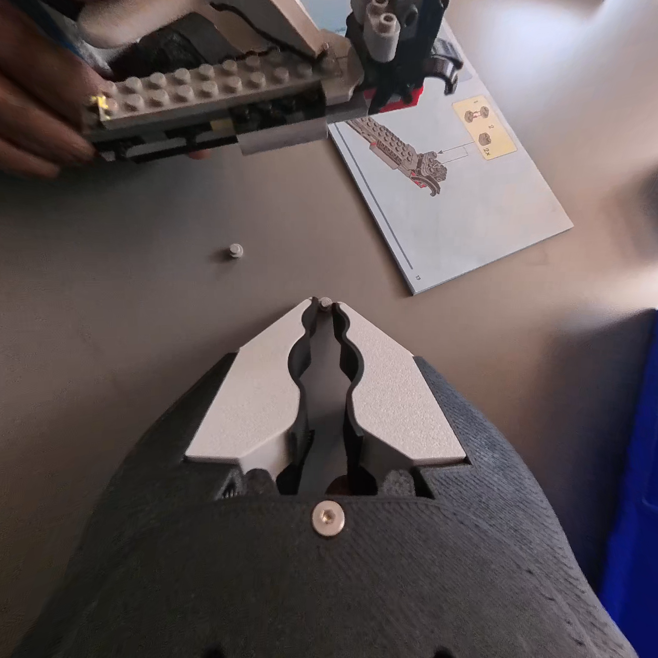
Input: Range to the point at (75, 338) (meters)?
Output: 0.138 m
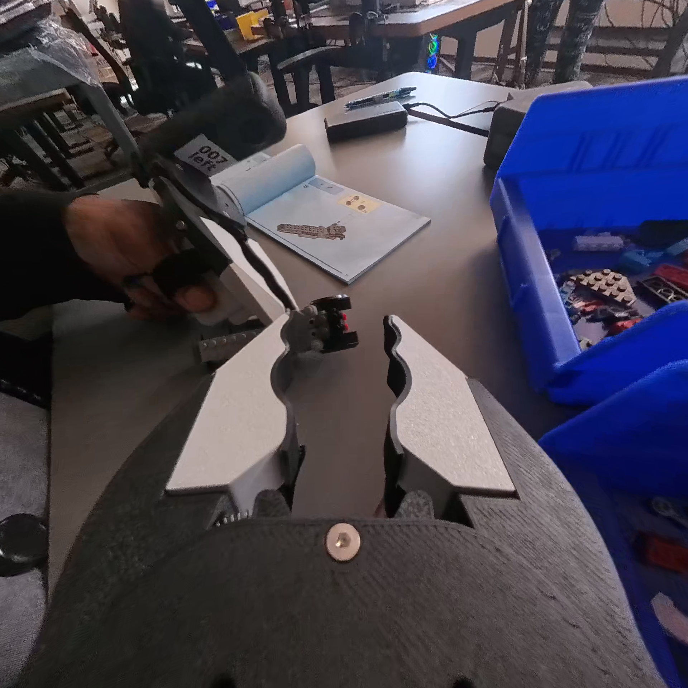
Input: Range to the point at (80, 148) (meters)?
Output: 3.443 m
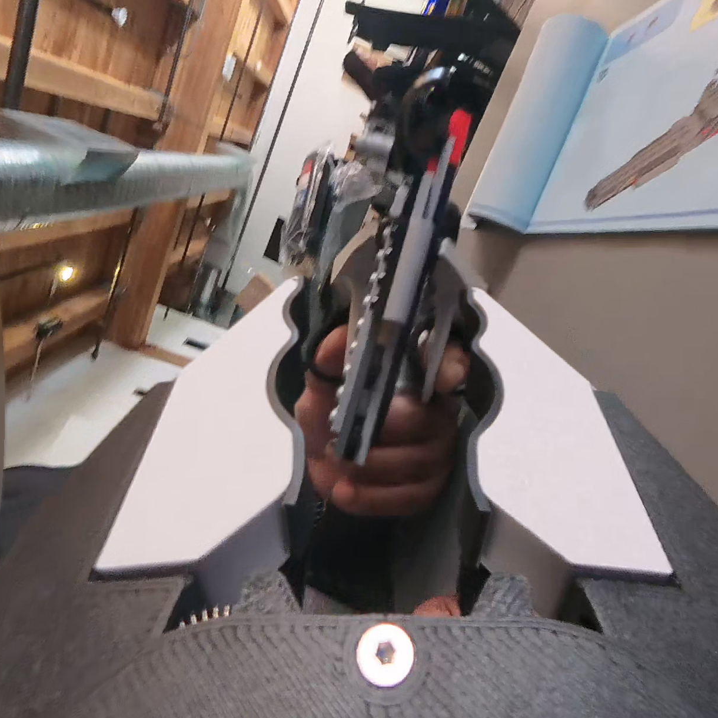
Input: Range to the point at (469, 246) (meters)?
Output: 0.397 m
